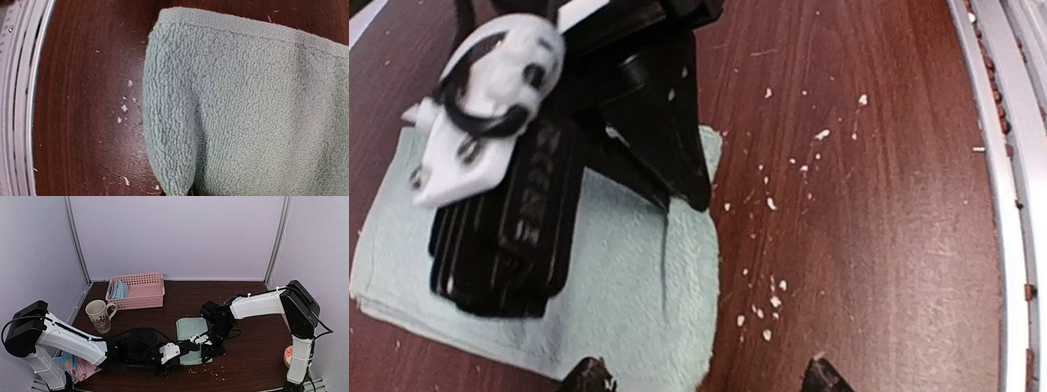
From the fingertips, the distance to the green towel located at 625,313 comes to 9.9 centimetres.
